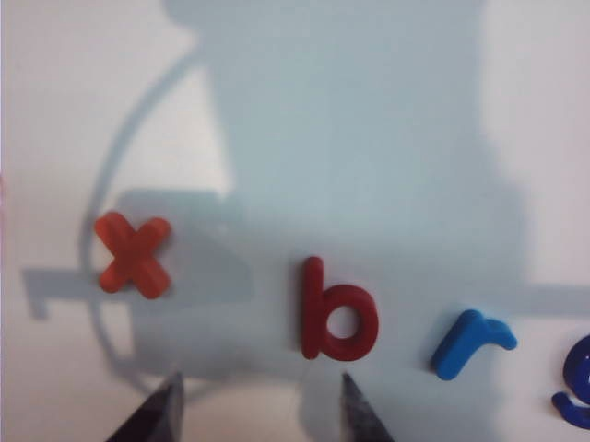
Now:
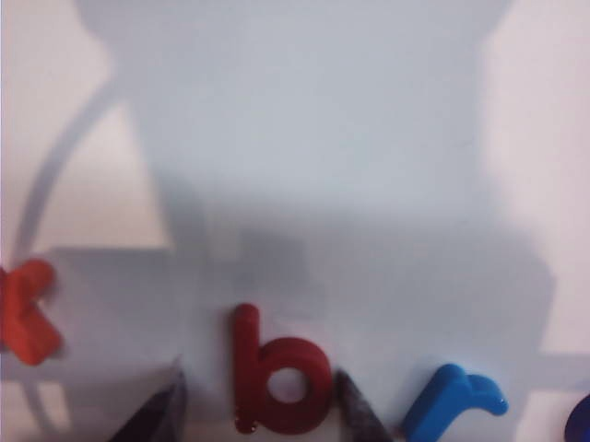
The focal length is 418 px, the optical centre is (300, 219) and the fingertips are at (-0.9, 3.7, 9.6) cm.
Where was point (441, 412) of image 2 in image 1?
[463, 345]
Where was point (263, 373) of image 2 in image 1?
[324, 313]
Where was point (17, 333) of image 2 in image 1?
[142, 274]
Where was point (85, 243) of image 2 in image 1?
[194, 207]
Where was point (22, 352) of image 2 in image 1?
[143, 289]
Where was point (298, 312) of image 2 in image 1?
[353, 265]
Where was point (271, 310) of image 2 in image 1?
[333, 261]
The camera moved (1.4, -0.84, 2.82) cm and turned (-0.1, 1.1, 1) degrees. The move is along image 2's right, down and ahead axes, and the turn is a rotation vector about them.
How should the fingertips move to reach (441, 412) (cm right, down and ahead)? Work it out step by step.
Same point in image 1: (463, 345)
Lens distortion: small
Corrected for the turn = (463, 345) rotated by (0.1, -1.1, -1) degrees = (456, 341)
Disparity in y = 341 − 412 = -71 px
Pixels from centre = 341 − 219 = 122 px
Depth = (focal length × move down − pixels from centre × move ahead) / disparity = (418 × (-0.84) − 122 × 2.82) / (-71) = (-351.12 − 344.04) / (-71) = -695.16 / (-71) = 9.8 cm
Right of the camera = (x − centre x) × depth / focal length = (441 − 300) × 9.8 / 418 = 3.3 cm
Down from the camera = (y − centre y) × depth / focal length = (412 − 219) × 9.8 / 418 = 4.5 cm
From the fingertips = (right, down, depth) − fingertips = (3.3, 4.5, 9.8) − (-0.9, 3.7, 9.6) = (4.2, 0.8, 0.2) cm
Between the fingers? maybe
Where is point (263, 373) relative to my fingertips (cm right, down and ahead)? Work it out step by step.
Same point in image 1: (324, 313)
Lens distortion: small
Corrected for the turn = (324, 313) rotated by (0.1, -1.1, -1) degrees = (318, 312)
Disparity in y = 312 − 373 = -61 px
Pixels from centre = 312 − 219 = 93 px
Depth = (focal length × move down − pixels from centre × move ahead) / disparity = (418 × (-0.84) − 93 × 2.82) / (-61) = (-351.12 − 262.26) / (-61) = -613.38 / (-61) = 10.1 cm
Right of the camera = (x − centre x) × depth / focal length = (263 − 300) × 10.1 / 418 = -0.9 cm
Down from the camera = (y − centre y) × depth / focal length = (373 − 219) × 10.1 / 418 = 3.7 cm
From the fingertips = (right, down, depth) − fingertips = (-0.9, 3.7, 10.1) − (-0.9, 3.7, 9.6) = (0.0, 0.0, 0.5) cm
Between the fingers? yes
